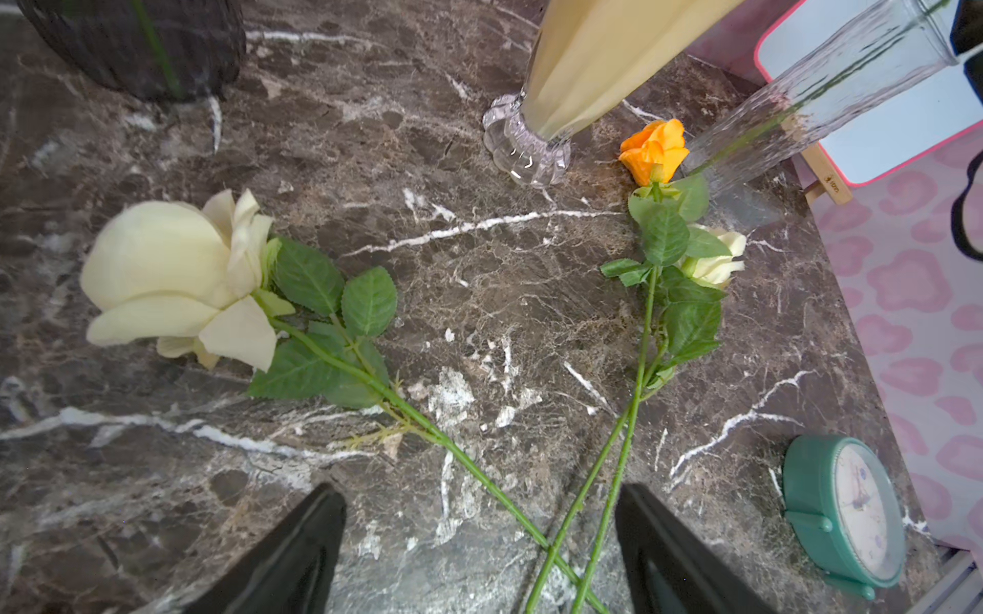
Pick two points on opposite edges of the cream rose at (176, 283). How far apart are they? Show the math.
Actual size ≈ 6.9 cm
Edge pixels: (174, 202), (179, 355)
Size in pixels = √((179 - 174)² + (355 - 202)²) = 153 px
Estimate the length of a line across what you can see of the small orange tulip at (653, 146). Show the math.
Actual size ≈ 5.4 cm
Edge pixels: (642, 130), (673, 174)
Size in pixels = √((673 - 642)² + (174 - 130)²) = 54 px
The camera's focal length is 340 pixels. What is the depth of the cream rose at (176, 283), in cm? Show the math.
Distance = focal length · actual size / size in pixels = 340 · 6.9 / 153 = 15.3 cm
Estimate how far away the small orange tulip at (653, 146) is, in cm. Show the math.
Distance = focal length · actual size / size in pixels = 340 · 5.4 / 54 = 34.0 cm
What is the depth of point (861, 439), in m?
0.434
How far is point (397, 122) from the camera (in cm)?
28.0
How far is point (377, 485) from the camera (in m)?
0.207
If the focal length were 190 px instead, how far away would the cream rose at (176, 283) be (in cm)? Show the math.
Distance = focal length · actual size / size in pixels = 190 · 6.9 / 153 = 8.6 cm
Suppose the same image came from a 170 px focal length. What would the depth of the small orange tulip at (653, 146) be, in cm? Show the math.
Distance = focal length · actual size / size in pixels = 170 · 5.4 / 54 = 17.0 cm
